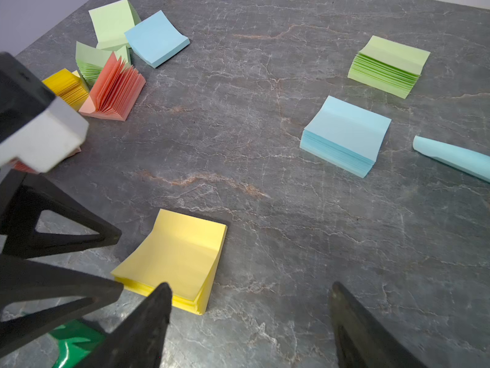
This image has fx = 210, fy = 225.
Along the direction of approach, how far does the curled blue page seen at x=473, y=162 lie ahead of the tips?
5.2in forward.

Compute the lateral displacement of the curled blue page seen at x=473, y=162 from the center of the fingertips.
9.0in right or so.

